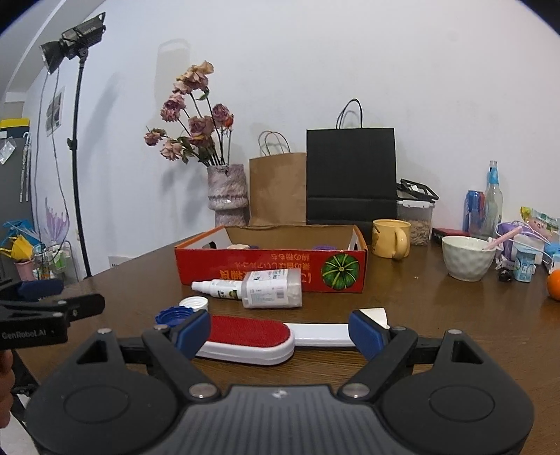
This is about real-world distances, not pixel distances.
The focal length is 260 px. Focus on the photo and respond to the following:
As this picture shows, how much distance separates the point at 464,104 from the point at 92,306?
0.978 m

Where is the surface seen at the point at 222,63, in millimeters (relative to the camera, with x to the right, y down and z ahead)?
(-226, -726, 785)

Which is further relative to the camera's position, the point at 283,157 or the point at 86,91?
the point at 86,91

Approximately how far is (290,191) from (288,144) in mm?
176

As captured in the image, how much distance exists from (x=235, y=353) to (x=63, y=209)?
6.578 ft

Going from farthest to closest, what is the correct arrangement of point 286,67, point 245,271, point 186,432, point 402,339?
point 286,67 > point 245,271 > point 402,339 > point 186,432

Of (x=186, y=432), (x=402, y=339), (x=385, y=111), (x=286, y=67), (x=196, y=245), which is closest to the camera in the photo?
(x=186, y=432)

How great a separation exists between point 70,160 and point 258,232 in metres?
1.622

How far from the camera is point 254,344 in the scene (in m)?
0.239

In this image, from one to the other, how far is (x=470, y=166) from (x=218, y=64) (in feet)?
3.158

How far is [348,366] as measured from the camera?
234 mm

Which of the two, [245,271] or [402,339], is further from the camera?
[245,271]

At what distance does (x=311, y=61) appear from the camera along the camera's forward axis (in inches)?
27.26

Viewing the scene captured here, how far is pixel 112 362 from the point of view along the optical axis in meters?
0.061

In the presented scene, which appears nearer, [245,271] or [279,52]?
[245,271]

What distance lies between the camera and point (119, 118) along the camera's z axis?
101.8cm

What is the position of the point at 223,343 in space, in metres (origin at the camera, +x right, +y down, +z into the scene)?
(-0.056, 0.088, 0.239)

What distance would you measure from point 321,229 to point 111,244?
1247mm

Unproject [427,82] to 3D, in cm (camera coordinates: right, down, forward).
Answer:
(45.8, -53.3, 59.1)

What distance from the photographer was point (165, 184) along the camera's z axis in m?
1.014

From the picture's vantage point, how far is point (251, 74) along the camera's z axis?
76.8 centimetres

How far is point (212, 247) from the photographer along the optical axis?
57.3cm

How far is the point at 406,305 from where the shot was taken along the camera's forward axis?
344 millimetres
